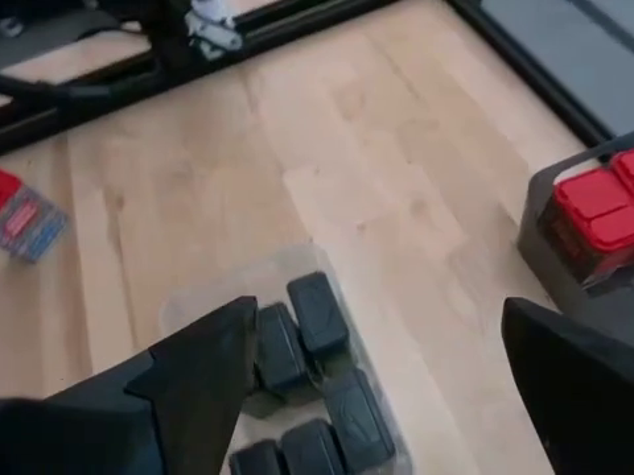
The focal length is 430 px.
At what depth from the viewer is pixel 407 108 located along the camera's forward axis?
49.4cm

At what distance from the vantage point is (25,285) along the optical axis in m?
0.47

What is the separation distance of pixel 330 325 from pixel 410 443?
0.12 meters

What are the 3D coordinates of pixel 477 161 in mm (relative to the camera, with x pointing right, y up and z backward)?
(170, 80, -441)

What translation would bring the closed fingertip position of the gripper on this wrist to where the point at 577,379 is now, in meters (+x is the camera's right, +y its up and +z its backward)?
(0.030, -0.007, 0.035)

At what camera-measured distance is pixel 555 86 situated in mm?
448

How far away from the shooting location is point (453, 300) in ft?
1.23

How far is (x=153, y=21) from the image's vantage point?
0.52 meters

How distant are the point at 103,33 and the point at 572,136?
67.6 cm

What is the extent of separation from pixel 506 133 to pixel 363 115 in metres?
0.16

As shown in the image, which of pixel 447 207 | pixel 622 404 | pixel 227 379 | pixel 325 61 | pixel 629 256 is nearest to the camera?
pixel 622 404

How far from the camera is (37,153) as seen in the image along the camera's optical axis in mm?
567

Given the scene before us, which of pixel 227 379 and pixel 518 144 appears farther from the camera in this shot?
pixel 518 144

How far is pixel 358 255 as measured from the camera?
1.359 feet

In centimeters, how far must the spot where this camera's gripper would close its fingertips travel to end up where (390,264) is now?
30.0

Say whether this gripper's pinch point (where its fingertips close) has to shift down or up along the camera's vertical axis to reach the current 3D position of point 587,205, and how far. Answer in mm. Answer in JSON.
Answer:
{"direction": "up", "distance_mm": 43}

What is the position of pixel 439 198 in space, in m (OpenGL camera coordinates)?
(0.125, 0.040, -0.428)

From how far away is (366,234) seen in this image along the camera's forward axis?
0.42m

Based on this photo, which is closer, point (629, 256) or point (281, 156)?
point (629, 256)

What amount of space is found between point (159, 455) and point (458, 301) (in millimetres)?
347

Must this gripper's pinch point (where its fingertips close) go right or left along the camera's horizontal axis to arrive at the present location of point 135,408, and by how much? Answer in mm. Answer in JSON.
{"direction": "left", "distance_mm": 41}

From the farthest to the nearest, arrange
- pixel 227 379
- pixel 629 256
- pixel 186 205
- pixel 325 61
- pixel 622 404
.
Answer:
pixel 325 61
pixel 186 205
pixel 629 256
pixel 227 379
pixel 622 404

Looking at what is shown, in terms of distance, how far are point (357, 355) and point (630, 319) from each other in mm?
230

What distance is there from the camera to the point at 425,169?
44.8 cm

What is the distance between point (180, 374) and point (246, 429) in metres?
0.32

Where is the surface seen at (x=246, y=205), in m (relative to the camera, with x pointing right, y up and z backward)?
(-0.075, 0.035, -0.468)

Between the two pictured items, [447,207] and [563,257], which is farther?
[447,207]
